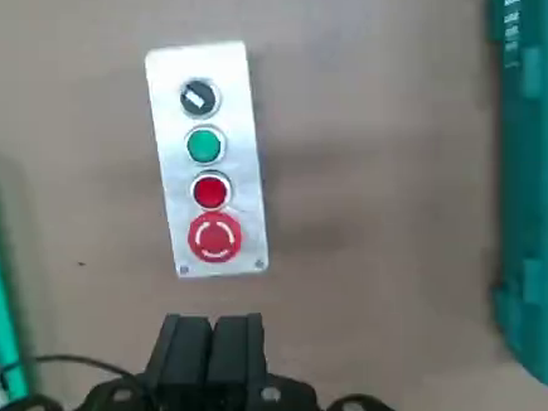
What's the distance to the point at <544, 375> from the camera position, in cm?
39.5

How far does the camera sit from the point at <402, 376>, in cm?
47.6

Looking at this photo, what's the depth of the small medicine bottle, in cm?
can't see any small medicine bottle

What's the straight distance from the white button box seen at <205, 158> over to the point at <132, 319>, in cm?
20.1

